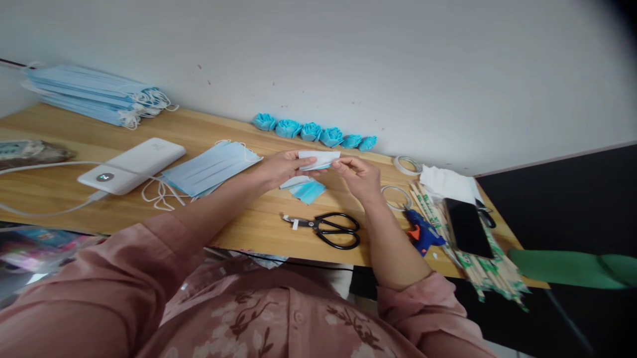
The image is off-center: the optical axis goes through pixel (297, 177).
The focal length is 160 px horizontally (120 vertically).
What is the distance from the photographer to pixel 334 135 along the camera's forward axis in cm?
42.1

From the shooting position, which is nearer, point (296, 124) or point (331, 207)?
point (331, 207)

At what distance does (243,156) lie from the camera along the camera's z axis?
0.35m

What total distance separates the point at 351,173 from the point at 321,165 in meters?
0.06

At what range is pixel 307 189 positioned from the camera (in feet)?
1.11

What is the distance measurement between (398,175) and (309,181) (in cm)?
28.4

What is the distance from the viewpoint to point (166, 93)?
1.318 feet

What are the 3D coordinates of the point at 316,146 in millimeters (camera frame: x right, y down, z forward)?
(54, -117, 440)

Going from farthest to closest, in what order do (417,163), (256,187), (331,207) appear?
(417,163), (331,207), (256,187)

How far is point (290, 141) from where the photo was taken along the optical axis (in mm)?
432

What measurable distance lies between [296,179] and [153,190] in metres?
0.27

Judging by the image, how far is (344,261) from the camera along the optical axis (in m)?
0.28

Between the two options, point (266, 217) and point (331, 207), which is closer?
point (266, 217)

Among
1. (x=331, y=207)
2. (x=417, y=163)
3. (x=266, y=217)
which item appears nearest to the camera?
(x=266, y=217)

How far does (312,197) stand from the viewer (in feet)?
1.07

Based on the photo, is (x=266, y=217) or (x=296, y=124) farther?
(x=296, y=124)

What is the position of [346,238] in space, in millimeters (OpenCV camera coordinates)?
(96, 154, 304)

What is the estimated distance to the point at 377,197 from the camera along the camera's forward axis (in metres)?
0.26

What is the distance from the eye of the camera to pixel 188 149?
1.108ft

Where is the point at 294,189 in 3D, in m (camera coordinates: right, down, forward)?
(-0.007, 0.034, 0.340)

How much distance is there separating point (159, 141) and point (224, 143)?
0.385ft

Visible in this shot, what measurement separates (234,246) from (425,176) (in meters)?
0.56

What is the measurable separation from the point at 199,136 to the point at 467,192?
75.5 cm
